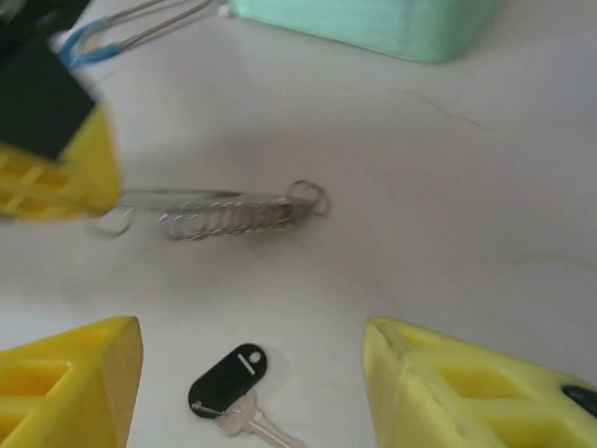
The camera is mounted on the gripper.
**Question:** After turning the picture upside down, would the black-tagged key at pixel (228, 381) end up nearer the bottom edge than the blue stethoscope at pixel (93, 54)?
**Answer:** No.

**Question:** Counting items across the picture from one side, which side, left or right, should you count from for the black-tagged key at pixel (228, 381) to be counted before the blue stethoscope at pixel (93, 54)?
**Answer:** Right.

**Question:** In a top-to-bottom list of what's in the photo, would the black-tagged key at pixel (228, 381) be placed after the blue stethoscope at pixel (93, 54)?
**Answer:** Yes.

**Question:** Which direction should a lid resting on the black-tagged key at pixel (228, 381) be shifted in the image to cover the blue stethoscope at pixel (93, 54) instead, left or right?
**Answer:** Left.

**Question:** If a robot cleared objects in order of distance from the camera, nearest first, would the blue stethoscope at pixel (93, 54) be cleared before the black-tagged key at pixel (228, 381)?
**Answer:** No.

